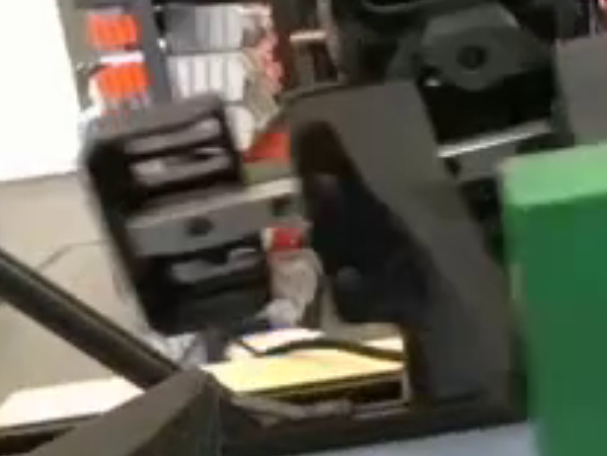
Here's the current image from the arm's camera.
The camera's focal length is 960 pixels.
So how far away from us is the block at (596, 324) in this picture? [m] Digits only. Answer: 0.150
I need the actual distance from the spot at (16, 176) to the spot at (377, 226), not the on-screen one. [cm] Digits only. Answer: 494.7
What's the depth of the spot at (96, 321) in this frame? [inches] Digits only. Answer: 23.6
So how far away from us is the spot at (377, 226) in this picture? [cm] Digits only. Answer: 20.2
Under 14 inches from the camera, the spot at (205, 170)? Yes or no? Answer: Yes
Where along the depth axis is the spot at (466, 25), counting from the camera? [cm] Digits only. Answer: 22.6
